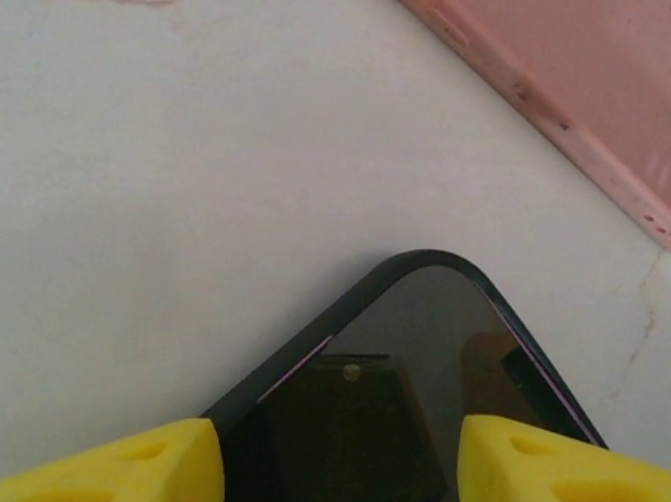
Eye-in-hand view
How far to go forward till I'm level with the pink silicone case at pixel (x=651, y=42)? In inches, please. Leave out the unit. 3.2
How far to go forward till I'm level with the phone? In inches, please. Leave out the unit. 0.3
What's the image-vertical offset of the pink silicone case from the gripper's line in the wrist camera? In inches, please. up 1.9
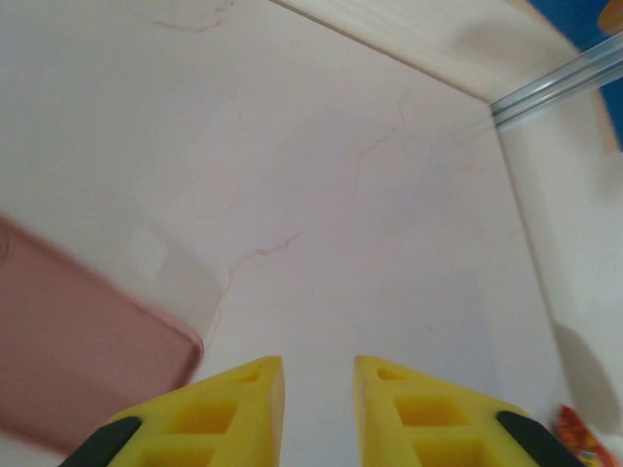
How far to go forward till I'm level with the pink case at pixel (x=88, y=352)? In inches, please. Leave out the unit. 2.8
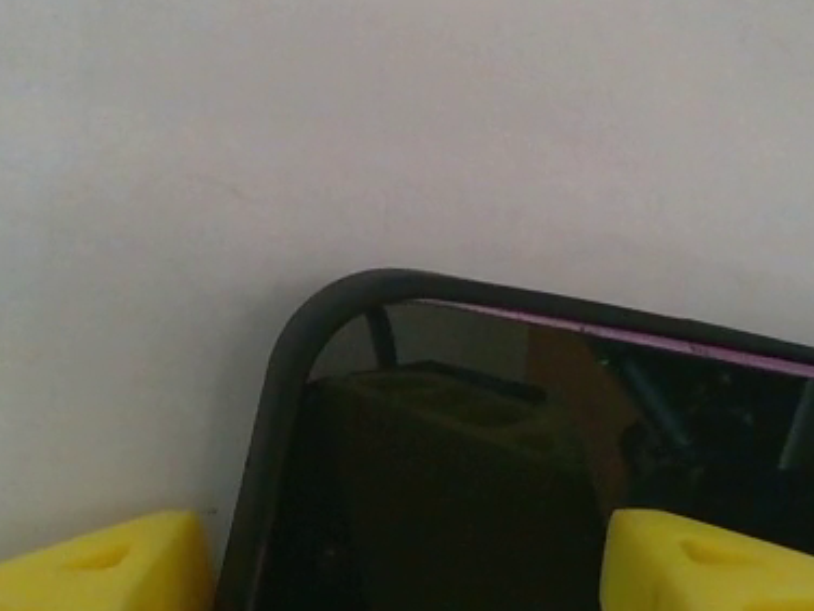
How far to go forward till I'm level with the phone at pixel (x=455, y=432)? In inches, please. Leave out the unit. 0.3
